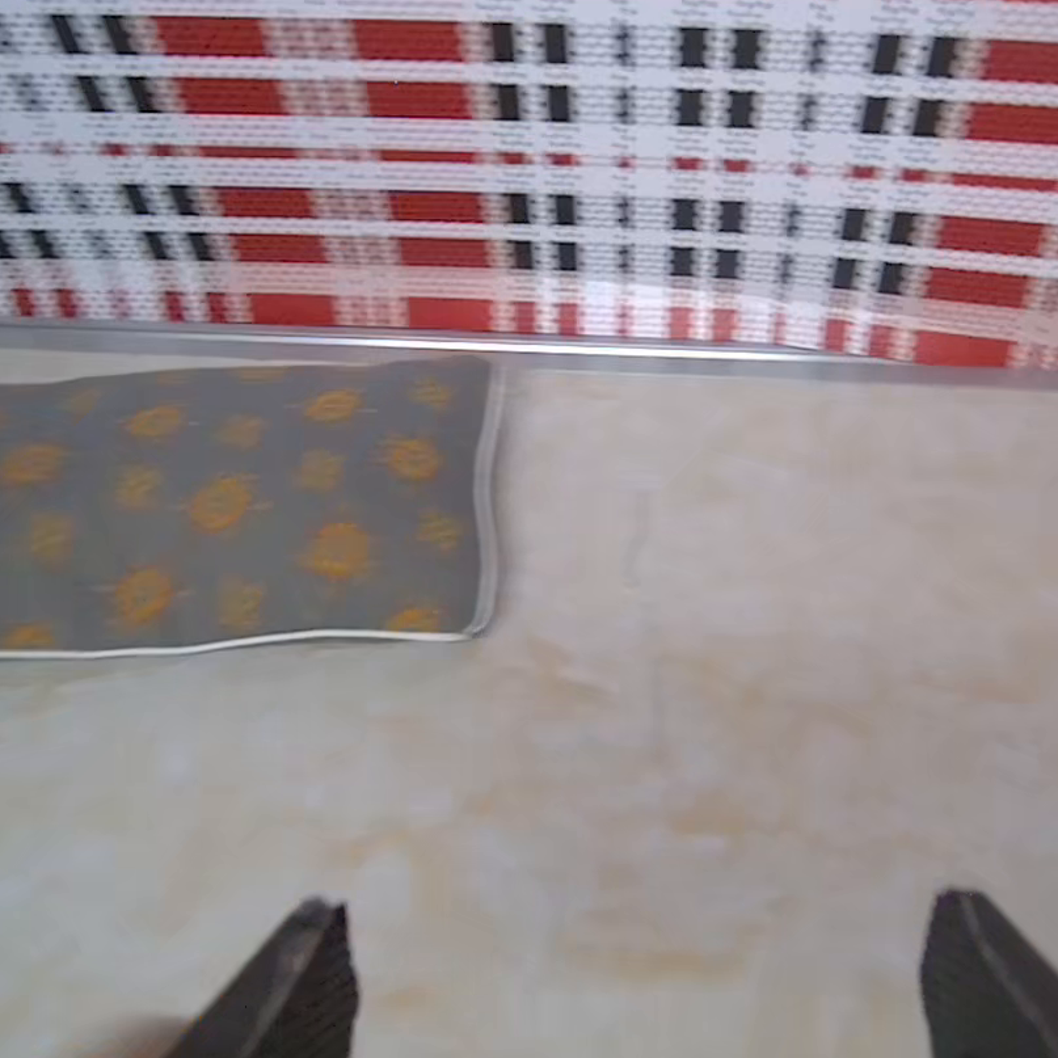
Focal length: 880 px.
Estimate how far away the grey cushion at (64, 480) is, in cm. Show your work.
Physical size: about 14.2 cm
Opposite edges: (57, 381), (78, 657)
Size in the image = sqrt((78 - 57)^2 + (657 - 381)^2) = 277 px
Distance = focal length * physical size / size in the image = 880 * 14.2 / 277 = 45.1 cm
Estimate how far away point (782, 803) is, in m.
0.374
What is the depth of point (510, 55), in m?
0.514
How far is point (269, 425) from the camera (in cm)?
44.0
